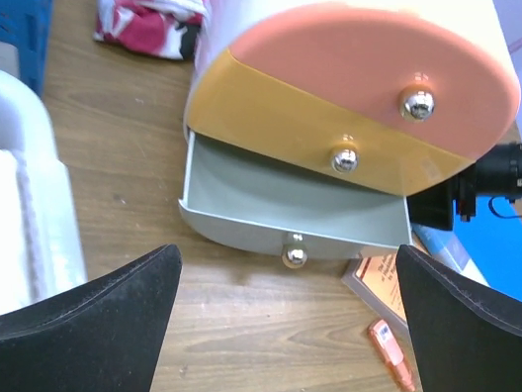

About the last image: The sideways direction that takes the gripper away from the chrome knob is left.
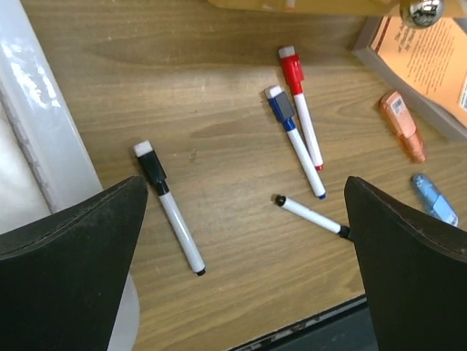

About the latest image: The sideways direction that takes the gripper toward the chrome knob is right.
